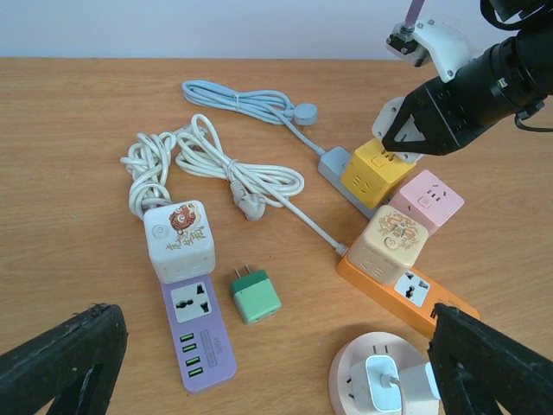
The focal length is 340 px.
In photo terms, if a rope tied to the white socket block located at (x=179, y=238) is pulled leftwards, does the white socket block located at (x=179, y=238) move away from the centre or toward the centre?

away from the centre

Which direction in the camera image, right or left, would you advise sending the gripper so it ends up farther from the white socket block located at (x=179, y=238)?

right

